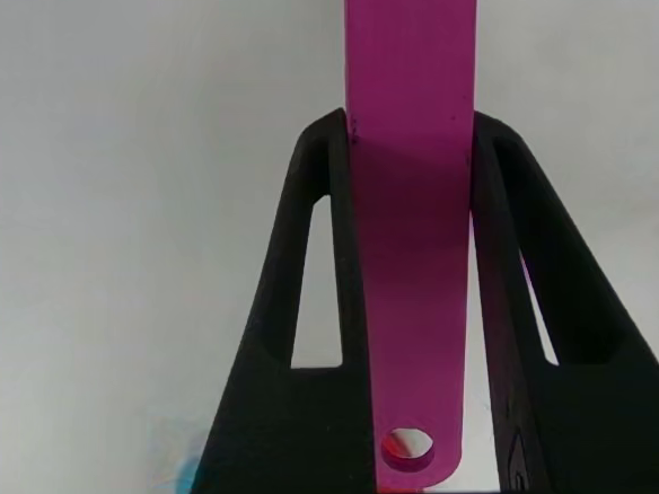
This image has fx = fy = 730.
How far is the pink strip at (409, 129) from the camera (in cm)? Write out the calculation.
True size ≈ 2.0 cm
Edges: (348, 129), (472, 129)
Size in the image = 472 - 348 = 124 px
Distance = focal length * true size / size in the image = 730 * 2.0 / 124 = 11.8 cm
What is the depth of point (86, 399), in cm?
22.1
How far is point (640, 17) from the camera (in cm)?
22.1
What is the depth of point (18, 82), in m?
0.223
